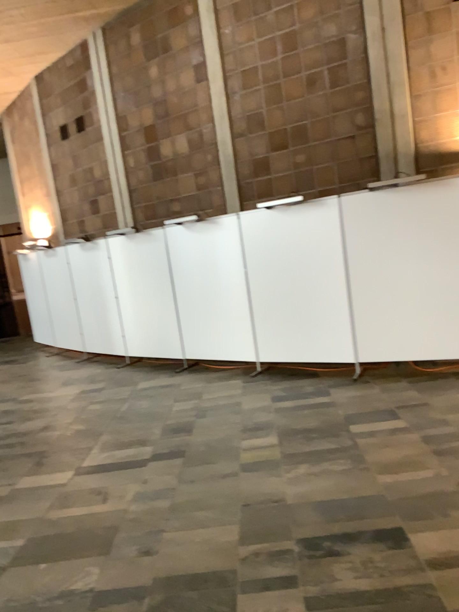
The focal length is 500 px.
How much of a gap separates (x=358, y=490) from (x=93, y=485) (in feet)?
6.23

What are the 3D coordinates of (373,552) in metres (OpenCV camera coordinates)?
(0.73, 1.28, 2.56)

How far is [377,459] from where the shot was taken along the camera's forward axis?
3508 millimetres

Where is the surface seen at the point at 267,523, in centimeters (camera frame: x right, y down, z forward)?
(23, 129, 291)

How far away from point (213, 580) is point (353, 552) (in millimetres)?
731

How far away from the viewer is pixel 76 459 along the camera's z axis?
166 inches

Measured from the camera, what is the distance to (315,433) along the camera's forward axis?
4082 millimetres

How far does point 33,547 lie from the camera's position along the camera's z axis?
9.92 feet

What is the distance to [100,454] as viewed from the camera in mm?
4254

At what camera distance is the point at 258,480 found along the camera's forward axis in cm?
343

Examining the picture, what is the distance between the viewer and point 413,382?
4957mm

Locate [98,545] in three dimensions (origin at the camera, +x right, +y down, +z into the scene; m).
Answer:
(-0.76, 1.43, 2.94)

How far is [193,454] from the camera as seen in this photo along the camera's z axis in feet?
13.1

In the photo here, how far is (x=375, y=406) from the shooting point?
176 inches
